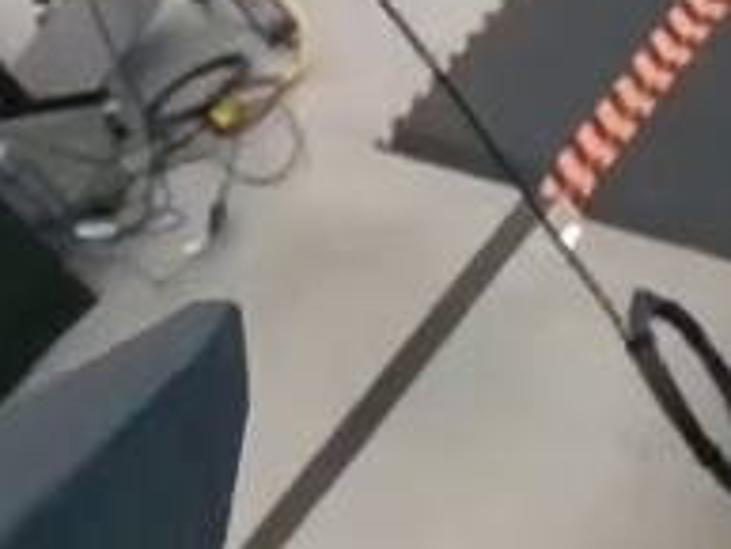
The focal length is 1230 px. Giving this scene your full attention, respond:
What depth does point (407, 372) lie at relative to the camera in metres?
2.047

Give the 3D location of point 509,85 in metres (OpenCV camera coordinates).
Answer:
(0.292, -0.382, 2.432)

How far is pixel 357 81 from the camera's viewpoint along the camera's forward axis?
2.718m

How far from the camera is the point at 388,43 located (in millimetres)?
2753

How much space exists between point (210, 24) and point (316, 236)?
100.0 cm

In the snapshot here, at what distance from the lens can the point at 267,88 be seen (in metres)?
2.865

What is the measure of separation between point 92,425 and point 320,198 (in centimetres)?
241.7

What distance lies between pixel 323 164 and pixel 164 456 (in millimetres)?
2489

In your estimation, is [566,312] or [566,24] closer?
[566,312]

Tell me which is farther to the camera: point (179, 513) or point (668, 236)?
point (668, 236)

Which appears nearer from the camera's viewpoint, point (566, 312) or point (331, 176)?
point (566, 312)

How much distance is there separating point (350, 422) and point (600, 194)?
57.1cm

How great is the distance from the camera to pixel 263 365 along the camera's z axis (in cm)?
223.8

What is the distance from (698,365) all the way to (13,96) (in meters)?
2.030

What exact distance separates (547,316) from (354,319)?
384mm

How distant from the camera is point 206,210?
2649 mm

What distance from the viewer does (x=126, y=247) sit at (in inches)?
106.90

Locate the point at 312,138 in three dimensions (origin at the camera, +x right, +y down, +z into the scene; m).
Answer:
(-0.109, -0.297, 2.651)

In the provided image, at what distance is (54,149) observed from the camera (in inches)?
120.13

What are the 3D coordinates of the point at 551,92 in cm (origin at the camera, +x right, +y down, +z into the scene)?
(36.3, -35.4, 234.4)

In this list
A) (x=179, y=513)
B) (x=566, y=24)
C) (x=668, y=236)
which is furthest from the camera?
(x=566, y=24)

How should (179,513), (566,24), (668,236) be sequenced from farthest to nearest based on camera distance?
(566,24) > (668,236) > (179,513)

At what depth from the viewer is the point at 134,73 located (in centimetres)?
310.9
